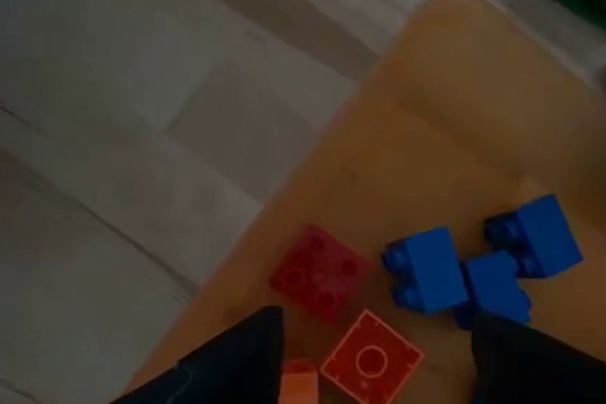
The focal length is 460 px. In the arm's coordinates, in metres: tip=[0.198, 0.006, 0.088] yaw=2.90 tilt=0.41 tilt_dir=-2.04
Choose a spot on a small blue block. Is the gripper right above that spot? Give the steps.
Small blue block: at (418, 257)
Where the gripper would land: (345, 297)
Error right in the picture ≈ 0.028 m
Error up in the picture ≈ 0.016 m
Picture right, in the arm's axes = (cos(yaw), sin(yaw)) = (cos(2.90), sin(2.90)) = (-0.971, 0.239)
Picture up, in the arm's axes = (-sin(yaw), cos(yaw)) = (-0.239, -0.971)
Move = error right × picture right + error up × picture up = 0.028 × (-0.971, 0.239) + 0.016 × (-0.239, -0.971) = (-0.031, -0.009) m
Target = tip + move = (0.198, 0.006) + (-0.031, -0.009) = (0.167, -0.003) m
Length of the move = √((-0.031)² + (-0.009)²) = 0.032 m
Lined up (within 0.02 m)? 0.032 ≥ 0.02, so no
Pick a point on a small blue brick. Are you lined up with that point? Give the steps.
Small blue brick: at (529, 230)
Where the gripper would land: (345, 297)
Error right in the picture ≈ 0.076 m
Error up in the picture ≈ 0.028 m
Picture right, in the arm's axes = (cos(yaw), sin(yaw)) = (cos(2.90), sin(2.90)) = (-0.971, 0.239)
Picture up, in the arm's axes = (-sin(yaw), cos(yaw)) = (-0.239, -0.971)
Move = error right × picture right + error up × picture up = 0.076 × (-0.971, 0.239) + 0.028 × (-0.239, -0.971) = (-0.080, -0.009) m
Target = tip + move = (0.198, 0.006) + (-0.080, -0.009) = (0.118, -0.003) m
Length of the move = √((-0.080)² + (-0.009)²) = 0.081 m
Lined up (within 0.02 m)? 0.081 ≥ 0.02, so no
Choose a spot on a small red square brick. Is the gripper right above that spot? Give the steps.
Small red square brick: at (372, 362)
Where the gripper would land: (345, 297)
Error right in the picture ≈ 0.011 m
Error up in the picture ≈ -0.027 m
Picture right, in the arm's axes = (cos(yaw), sin(yaw)) = (cos(2.90), sin(2.90)) = (-0.971, 0.239)
Picture up, in the arm's axes = (-sin(yaw), cos(yaw)) = (-0.239, -0.971)
Move = error right × picture right + error up × picture up = 0.011 × (-0.971, 0.239) + (-0.027) × (-0.239, -0.971) = (-0.004, 0.029) m
Target = tip + move = (0.198, 0.006) + (-0.004, 0.029) = (0.194, 0.035) m
Length of the move = √((-0.004)² + 0.029²) = 0.029 m
Lined up (within 0.02 m)? 0.029 ≥ 0.02, so no
